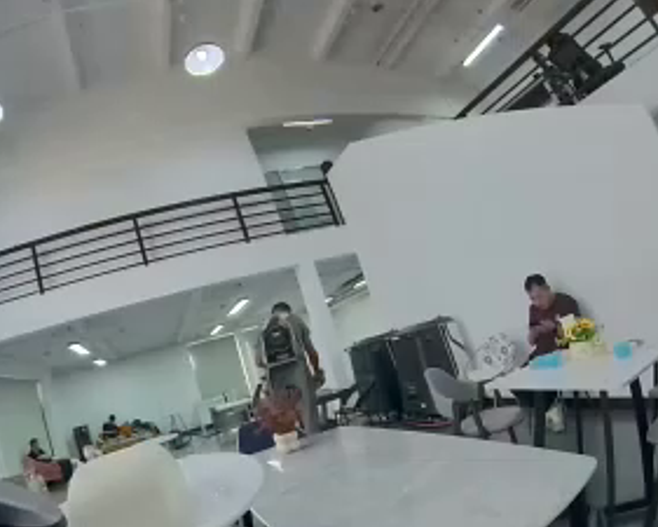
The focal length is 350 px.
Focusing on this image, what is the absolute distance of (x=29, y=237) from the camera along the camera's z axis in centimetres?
375.2

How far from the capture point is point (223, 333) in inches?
281.28

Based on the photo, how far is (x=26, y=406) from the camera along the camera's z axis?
471.4cm

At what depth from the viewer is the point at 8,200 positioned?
380.1 centimetres

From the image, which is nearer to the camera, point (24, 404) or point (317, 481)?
point (317, 481)

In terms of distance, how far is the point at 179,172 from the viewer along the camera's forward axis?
501.8 centimetres

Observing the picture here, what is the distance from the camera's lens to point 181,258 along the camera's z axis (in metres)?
4.533

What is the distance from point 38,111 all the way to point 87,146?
1102 mm

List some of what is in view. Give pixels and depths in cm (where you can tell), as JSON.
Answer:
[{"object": "plate", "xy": [200, 488]}, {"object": "table", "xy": [422, 493], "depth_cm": 73.5}, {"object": "food", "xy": [113, 488], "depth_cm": 12.5}]

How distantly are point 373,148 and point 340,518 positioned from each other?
481.5cm

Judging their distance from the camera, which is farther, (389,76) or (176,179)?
(389,76)

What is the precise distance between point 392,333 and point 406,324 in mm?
597

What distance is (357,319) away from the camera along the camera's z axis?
7.435 m

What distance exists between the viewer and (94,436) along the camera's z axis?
5400mm

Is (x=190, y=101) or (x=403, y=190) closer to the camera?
(x=403, y=190)

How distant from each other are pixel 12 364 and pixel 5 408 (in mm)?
913

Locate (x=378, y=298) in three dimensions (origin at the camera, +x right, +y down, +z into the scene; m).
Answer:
(0.680, 0.468, 5.249)

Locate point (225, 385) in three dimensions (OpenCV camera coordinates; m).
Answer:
(-1.994, 2.440, 6.809)
